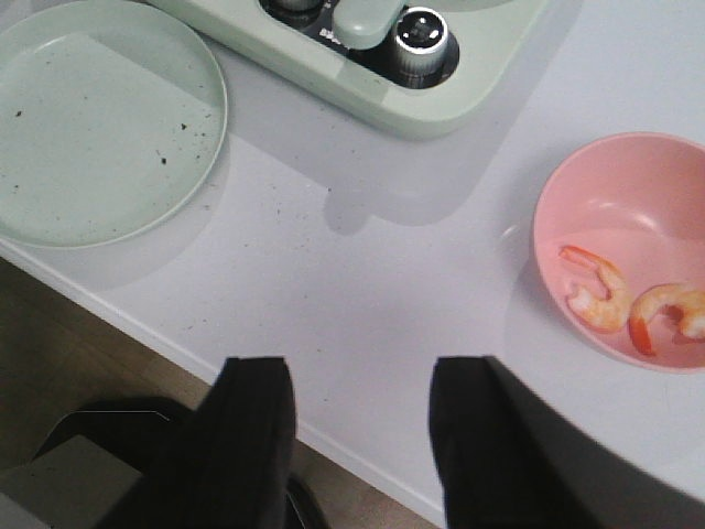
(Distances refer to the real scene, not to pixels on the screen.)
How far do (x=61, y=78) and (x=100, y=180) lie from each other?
86 mm

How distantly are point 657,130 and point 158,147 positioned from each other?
1.111 ft

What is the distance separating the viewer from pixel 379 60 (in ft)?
1.034

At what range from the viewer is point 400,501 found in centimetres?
30.4

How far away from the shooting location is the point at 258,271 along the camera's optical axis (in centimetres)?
34.0

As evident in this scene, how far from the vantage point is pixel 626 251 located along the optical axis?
336mm

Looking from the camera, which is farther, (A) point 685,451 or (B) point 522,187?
(B) point 522,187

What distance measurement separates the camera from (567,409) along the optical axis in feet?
1.034

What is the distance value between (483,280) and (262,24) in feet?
0.673

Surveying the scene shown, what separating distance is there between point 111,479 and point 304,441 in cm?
61.3

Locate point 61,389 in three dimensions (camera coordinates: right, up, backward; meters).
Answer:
(-0.573, -0.264, -1.054)

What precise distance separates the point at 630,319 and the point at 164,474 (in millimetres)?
307

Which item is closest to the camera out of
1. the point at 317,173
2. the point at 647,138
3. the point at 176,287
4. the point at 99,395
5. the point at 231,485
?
the point at 231,485

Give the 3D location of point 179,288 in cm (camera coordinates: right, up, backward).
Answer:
(-11.1, -2.2, -33.6)

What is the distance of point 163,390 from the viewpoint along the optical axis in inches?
41.48

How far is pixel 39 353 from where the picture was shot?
107.6 centimetres

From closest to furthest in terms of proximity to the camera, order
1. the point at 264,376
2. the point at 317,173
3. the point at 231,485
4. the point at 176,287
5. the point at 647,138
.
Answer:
the point at 231,485 < the point at 264,376 < the point at 647,138 < the point at 176,287 < the point at 317,173

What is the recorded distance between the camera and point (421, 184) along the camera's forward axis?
35.9 centimetres

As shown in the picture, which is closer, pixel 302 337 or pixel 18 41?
pixel 302 337

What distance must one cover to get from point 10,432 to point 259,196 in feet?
3.192

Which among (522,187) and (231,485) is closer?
(231,485)

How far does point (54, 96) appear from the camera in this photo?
37.4 centimetres

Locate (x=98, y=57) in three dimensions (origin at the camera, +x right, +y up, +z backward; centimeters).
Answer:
(-18.2, 13.7, -38.3)
